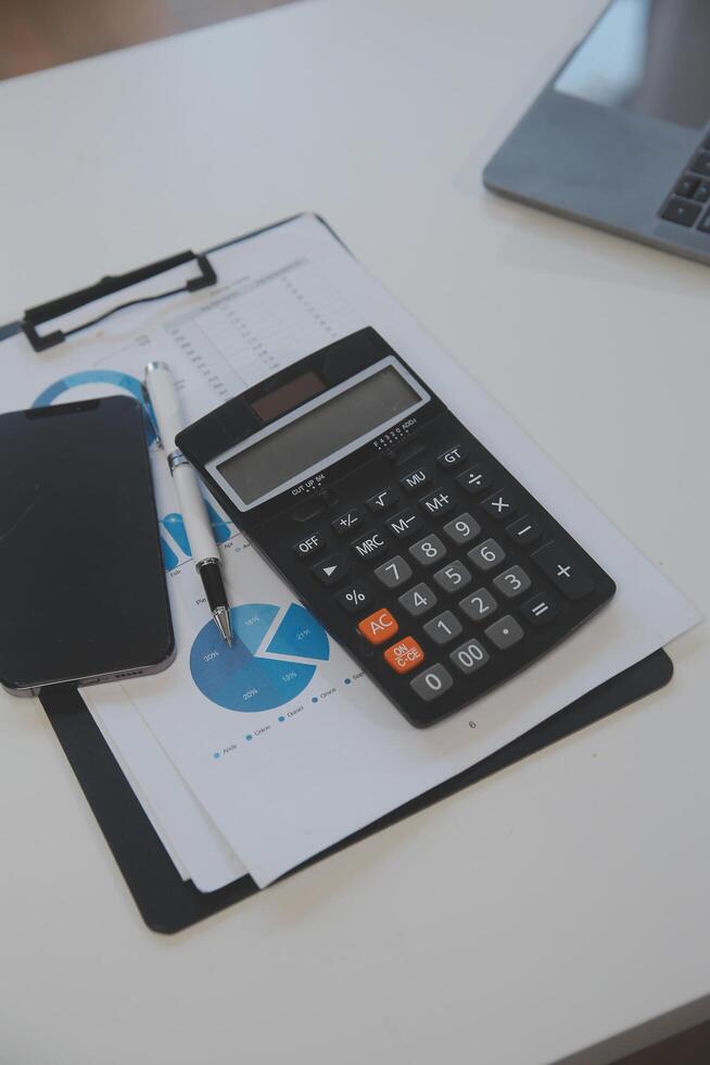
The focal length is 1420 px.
Input: Edge to edge, how wide is the white pen (mm)? Tell me briefly.
Output: 10 mm, roughly.
Input: I'm curious how wide the pen clip near (151, 415) is. Report lengths in mm. Tell me briefly.
Output: Close to 4 mm.
Input: How long is the metal clip on clipboard near (110, 290), as best you can tell (mm)? Tell me briefly.
Output: Roughly 99 mm at its longest.
